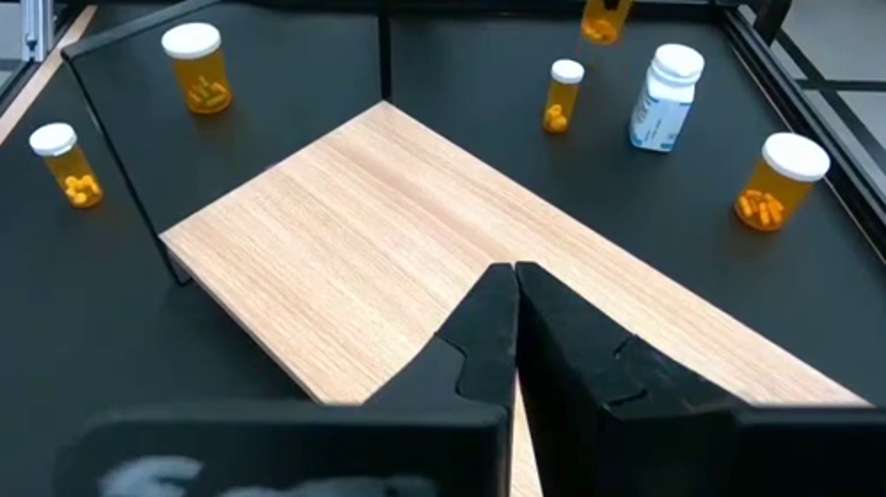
**After turning the image 90 degrees clockwise, is the white cap at (794, 155) above or below the small amber bottle at (52, 139)?**
Below

**Suppose the robot is aiming for the newly placed bottle at (663, 103) but is positioned above the small amber bottle at (52, 139) by mistake. To fix this, should it move left or right?**
Right

**Is more or less of the white cap at (794, 155) found on the photo's right half than on its left half?**
More

